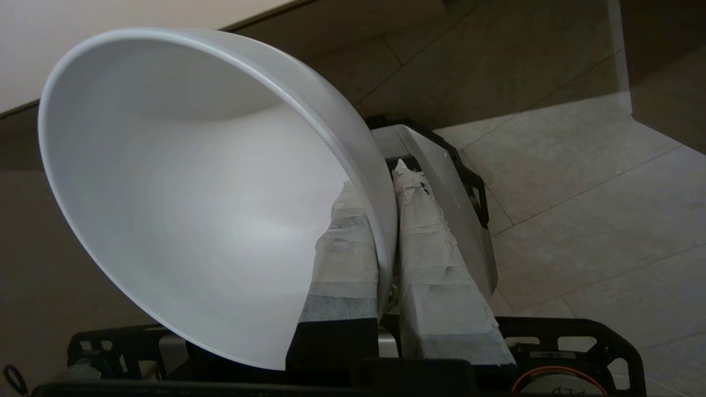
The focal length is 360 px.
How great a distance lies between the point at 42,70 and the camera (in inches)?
13.32

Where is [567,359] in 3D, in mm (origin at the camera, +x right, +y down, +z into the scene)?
(214, 161, 356)

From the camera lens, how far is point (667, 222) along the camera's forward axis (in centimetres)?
110.2

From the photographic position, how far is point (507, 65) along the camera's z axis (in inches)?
40.75

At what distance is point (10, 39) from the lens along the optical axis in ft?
1.086

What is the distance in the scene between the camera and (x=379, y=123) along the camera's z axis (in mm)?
1011

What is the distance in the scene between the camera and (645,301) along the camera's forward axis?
48.57 inches

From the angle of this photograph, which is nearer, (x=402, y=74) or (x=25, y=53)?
(x=25, y=53)

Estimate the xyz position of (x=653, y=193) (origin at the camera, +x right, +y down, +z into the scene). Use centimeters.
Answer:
(91.2, -2.2, 107.8)

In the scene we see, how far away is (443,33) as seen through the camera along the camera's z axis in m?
1.045

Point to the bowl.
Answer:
(193, 193)

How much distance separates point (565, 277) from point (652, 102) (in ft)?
2.195

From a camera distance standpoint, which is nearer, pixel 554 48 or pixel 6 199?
pixel 6 199

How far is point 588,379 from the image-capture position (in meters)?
0.339

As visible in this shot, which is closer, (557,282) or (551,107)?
(551,107)

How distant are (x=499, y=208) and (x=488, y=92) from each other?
0.398m

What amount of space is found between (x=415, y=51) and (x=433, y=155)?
0.357 metres

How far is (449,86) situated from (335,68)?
373 millimetres
